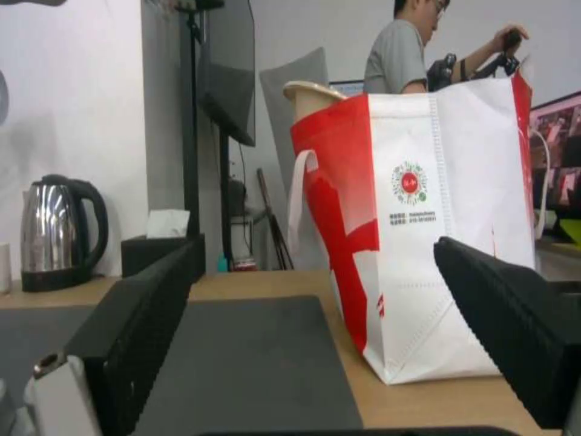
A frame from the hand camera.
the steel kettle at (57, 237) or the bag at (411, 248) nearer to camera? The bag.
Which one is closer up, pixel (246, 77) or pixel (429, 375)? Pixel (429, 375).
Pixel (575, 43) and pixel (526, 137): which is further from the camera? Pixel (575, 43).
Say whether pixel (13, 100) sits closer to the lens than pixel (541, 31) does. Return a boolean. True
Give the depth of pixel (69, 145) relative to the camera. 0.88 m.
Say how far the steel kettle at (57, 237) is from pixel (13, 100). 0.39 m.
